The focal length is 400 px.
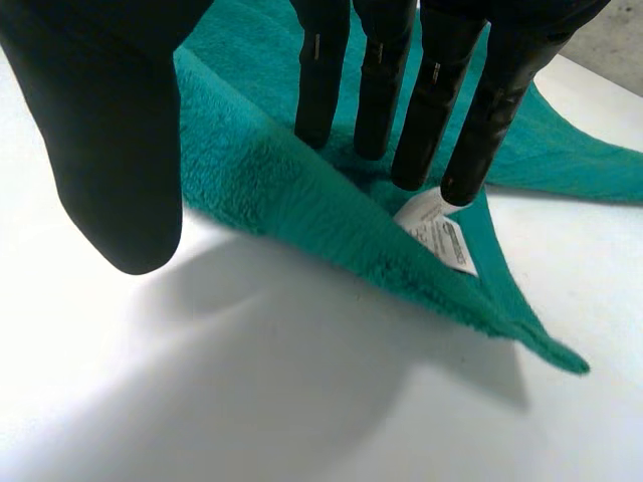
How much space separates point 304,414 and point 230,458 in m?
0.027

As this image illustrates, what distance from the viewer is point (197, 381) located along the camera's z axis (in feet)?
0.428

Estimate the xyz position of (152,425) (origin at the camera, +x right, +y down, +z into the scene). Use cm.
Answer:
(-5.1, 5.8, 12.1)

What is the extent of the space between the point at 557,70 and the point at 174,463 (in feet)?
2.021

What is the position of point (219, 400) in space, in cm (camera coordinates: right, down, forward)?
(-3.2, 5.3, 12.9)

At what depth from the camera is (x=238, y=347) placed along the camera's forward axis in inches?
5.49

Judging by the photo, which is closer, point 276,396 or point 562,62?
point 276,396

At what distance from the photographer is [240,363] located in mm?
137

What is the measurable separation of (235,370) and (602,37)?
0.662 m

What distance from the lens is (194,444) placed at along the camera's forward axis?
4.72 inches

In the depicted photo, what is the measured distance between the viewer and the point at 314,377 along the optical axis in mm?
140

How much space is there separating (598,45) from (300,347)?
2.099 feet

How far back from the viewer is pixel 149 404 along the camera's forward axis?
0.406 ft

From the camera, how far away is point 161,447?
11.8 centimetres

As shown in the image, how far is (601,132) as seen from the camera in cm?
42.3

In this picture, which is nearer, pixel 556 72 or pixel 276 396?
pixel 276 396

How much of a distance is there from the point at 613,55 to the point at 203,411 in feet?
2.217

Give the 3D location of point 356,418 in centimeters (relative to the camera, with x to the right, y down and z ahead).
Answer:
(1.3, 6.2, 13.5)

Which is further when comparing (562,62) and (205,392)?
(562,62)

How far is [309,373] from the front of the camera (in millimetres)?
140
